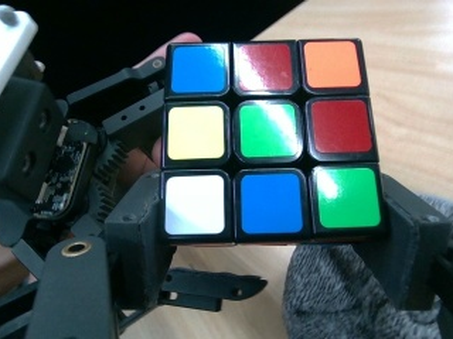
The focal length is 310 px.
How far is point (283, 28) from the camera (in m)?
0.505
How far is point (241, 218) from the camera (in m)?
0.077
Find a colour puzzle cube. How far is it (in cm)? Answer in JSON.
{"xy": [269, 173], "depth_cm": 8.0}
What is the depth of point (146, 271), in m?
0.069
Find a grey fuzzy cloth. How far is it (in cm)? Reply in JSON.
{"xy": [336, 304], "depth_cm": 17.1}
